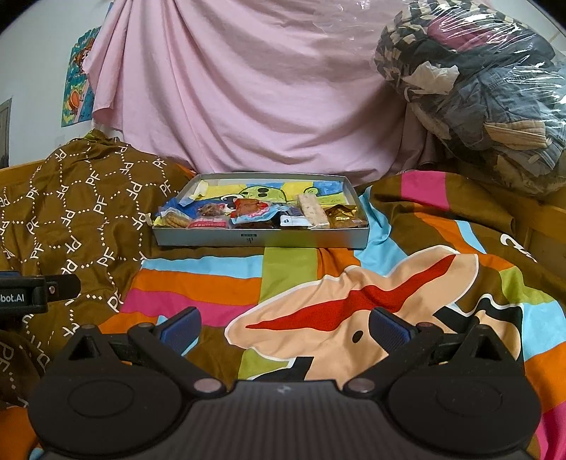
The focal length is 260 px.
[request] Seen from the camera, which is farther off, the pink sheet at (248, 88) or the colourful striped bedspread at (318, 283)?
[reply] The pink sheet.
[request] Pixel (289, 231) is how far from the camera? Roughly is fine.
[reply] About 15 in.
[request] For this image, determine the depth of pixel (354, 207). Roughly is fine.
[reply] About 18 in.
